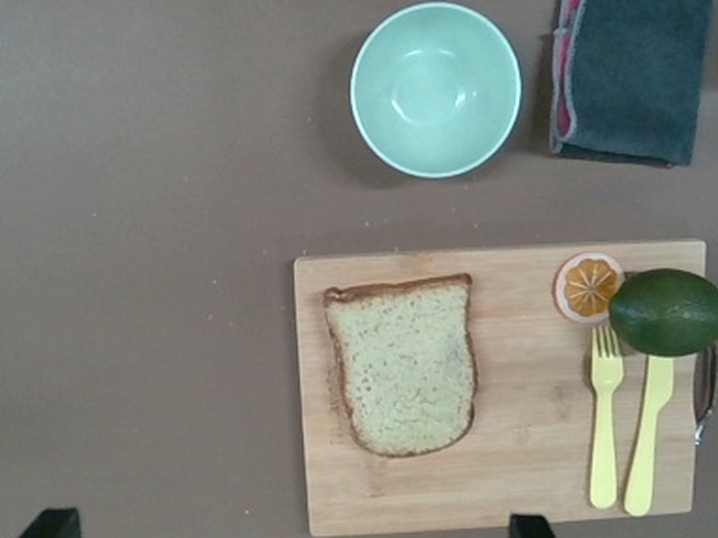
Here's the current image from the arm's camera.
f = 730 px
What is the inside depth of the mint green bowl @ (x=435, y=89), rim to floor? Around 0.043 m
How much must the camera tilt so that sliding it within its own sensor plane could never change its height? Around 11 degrees
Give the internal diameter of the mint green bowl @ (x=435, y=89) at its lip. Around 0.109 m
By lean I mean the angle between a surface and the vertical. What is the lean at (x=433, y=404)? Around 89 degrees
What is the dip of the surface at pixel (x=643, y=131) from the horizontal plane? Around 11 degrees
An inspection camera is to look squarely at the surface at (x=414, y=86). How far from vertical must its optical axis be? Around 7 degrees
